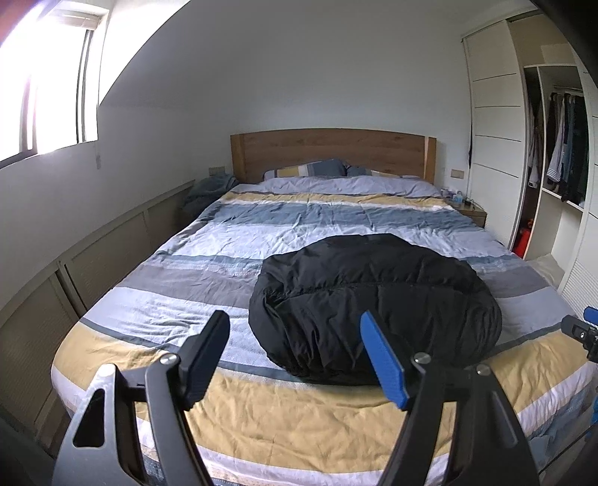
The point at [126, 236] is at a depth of 1195 millimeters.
In this image, the depth of the point at [449, 415] is roughly 261 millimeters.
The camera is separated from the point at [332, 416] by 312 millimeters.
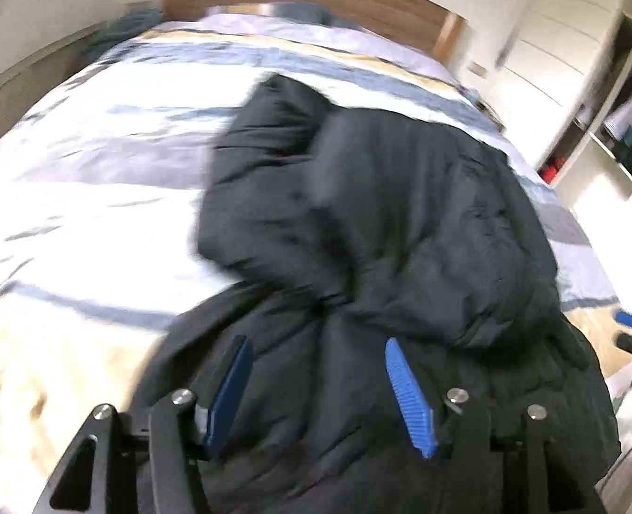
The point at [374, 459] is at a depth of 147 millimeters.
In this image, the depth of the point at [378, 45] is roughly 1166 millimeters.
The camera is separated from the point at [399, 128] by 232 millimeters.
